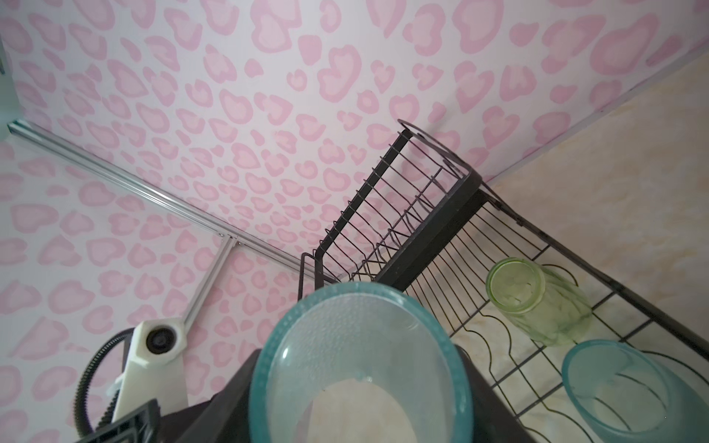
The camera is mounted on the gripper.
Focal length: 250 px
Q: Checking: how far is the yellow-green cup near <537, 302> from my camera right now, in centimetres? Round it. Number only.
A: 26
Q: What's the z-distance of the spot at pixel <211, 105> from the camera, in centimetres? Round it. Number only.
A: 54
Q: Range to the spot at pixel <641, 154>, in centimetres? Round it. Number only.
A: 34
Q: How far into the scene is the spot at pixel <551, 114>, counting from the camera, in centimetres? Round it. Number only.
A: 44
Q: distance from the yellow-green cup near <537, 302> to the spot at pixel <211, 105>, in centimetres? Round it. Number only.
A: 66
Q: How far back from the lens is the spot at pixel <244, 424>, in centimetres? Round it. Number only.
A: 7
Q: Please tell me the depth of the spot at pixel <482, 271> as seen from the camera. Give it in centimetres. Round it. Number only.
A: 44
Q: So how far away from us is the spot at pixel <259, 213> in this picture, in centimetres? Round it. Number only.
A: 77
